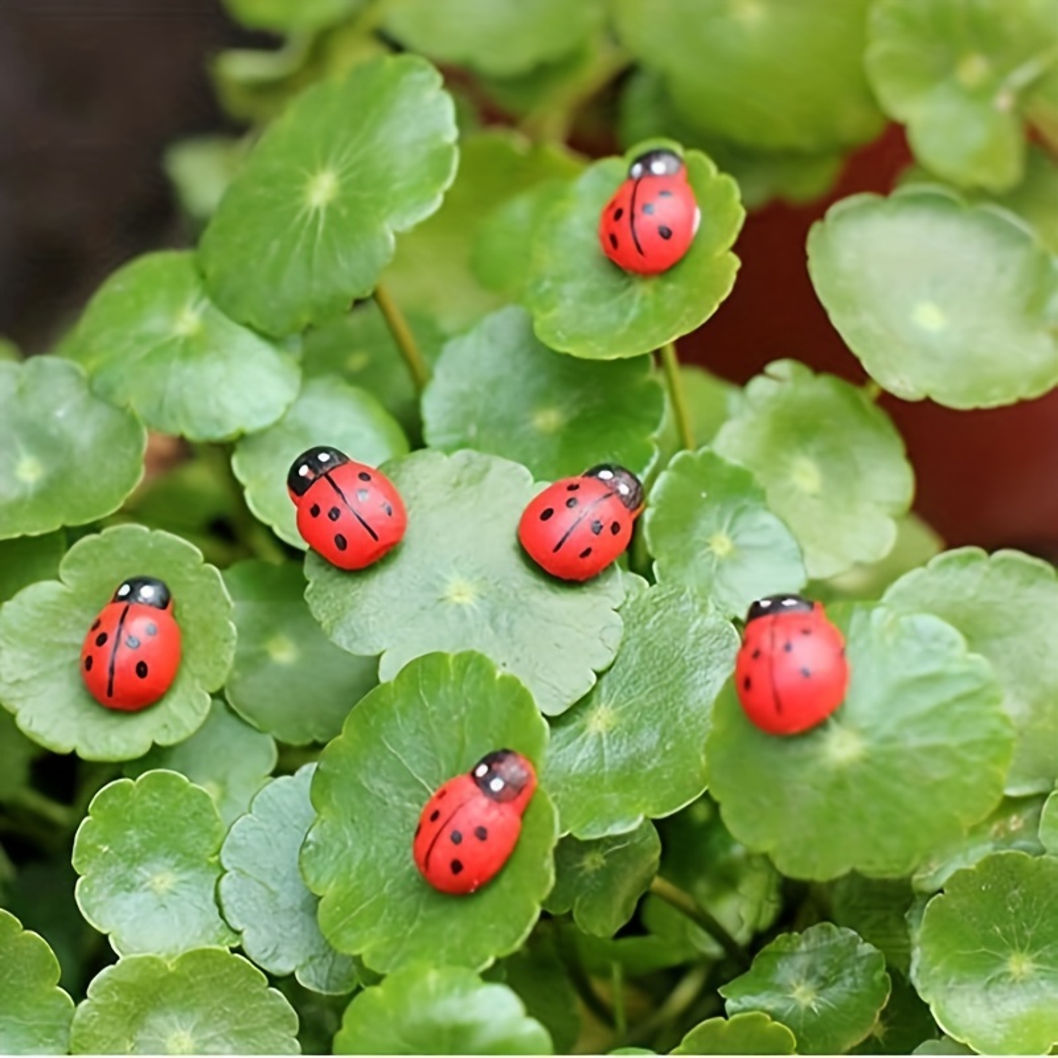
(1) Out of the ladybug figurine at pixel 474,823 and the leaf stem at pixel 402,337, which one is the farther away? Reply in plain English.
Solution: The leaf stem is further away.
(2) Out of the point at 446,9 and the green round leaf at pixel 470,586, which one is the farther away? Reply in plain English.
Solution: The point at 446,9 is further away.
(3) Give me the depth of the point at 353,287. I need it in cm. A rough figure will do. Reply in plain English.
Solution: About 19 cm.
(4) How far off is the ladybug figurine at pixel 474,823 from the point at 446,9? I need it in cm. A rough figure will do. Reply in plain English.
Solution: approx 12 cm
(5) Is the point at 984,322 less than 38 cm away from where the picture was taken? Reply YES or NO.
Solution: YES
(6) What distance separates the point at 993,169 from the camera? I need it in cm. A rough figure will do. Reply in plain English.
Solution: Roughly 22 cm from the viewpoint.
